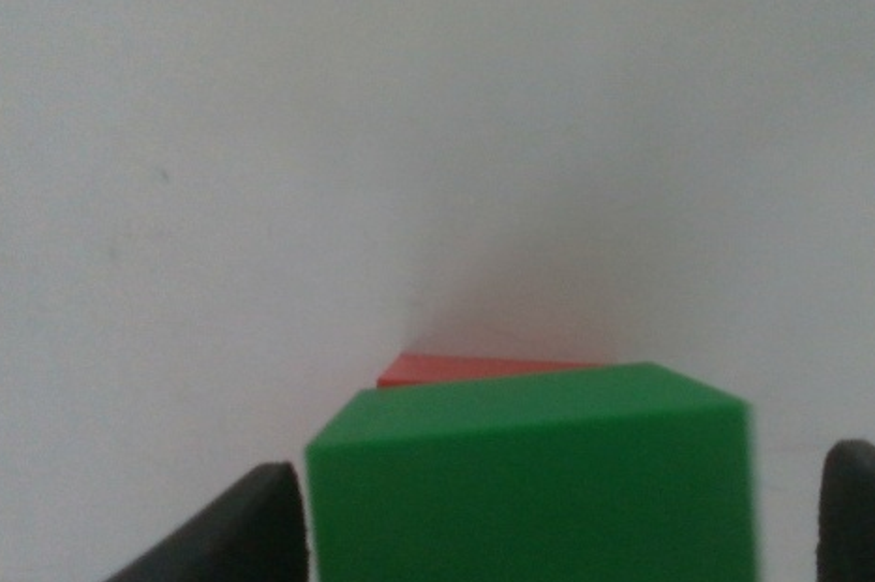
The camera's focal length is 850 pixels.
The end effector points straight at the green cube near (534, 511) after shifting 0.005 m left and 0.009 m up.
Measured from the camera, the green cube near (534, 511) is 0.107 m away.
